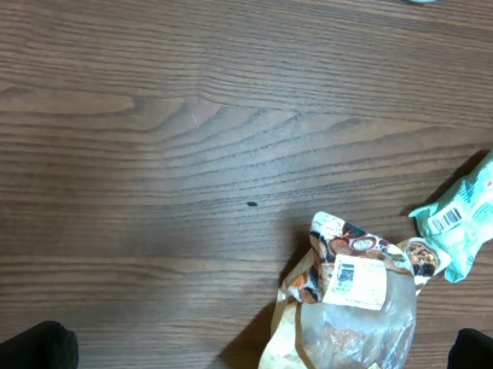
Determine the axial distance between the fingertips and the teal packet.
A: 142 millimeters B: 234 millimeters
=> B
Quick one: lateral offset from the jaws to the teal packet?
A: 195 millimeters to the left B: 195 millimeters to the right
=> B
